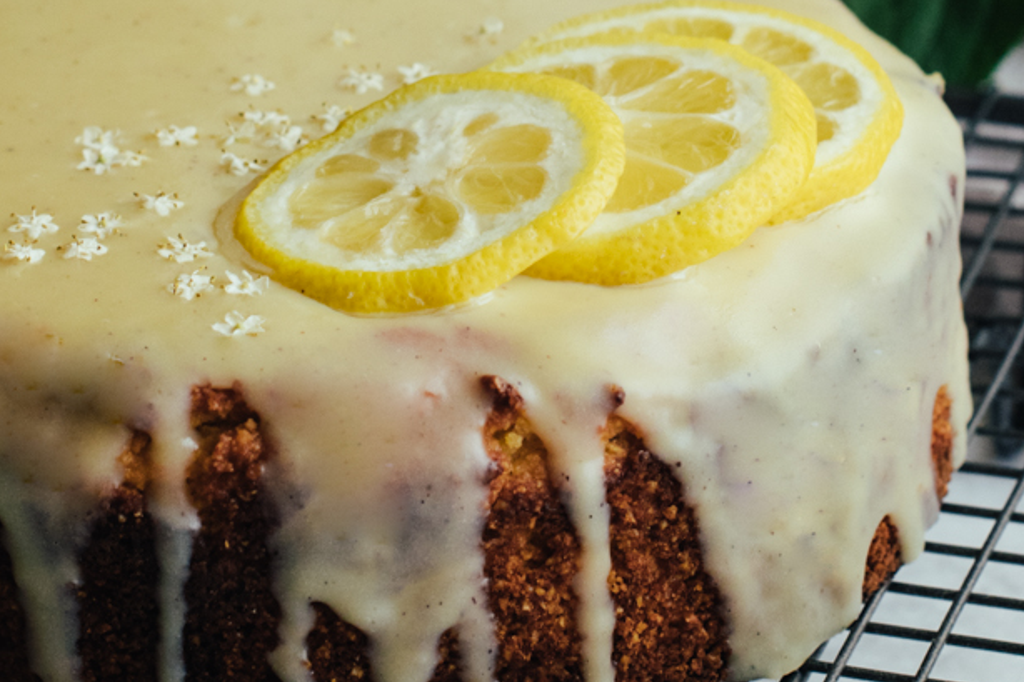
Can you estimate how long the thin lemon slice at (434, 189) is?
=> approximately 5.5 cm
what is distance of the thin lemon slice at (434, 189) to the camera
=> approximately 54.3 cm
